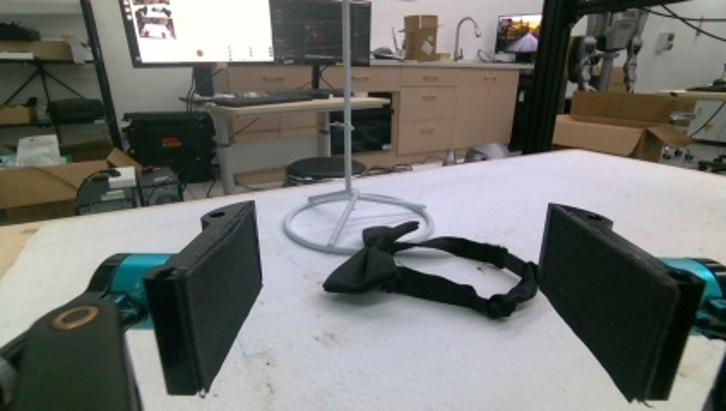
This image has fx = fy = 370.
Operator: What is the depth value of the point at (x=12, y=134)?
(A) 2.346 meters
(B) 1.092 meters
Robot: A
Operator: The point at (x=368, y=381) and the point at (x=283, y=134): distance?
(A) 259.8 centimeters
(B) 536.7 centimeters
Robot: A
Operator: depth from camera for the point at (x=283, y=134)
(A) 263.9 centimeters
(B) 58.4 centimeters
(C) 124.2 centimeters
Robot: A
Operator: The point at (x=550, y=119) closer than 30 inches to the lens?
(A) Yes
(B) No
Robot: B
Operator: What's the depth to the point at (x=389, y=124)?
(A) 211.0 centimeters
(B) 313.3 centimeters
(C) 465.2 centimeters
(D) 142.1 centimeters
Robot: B
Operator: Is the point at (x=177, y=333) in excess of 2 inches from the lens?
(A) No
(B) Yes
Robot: B
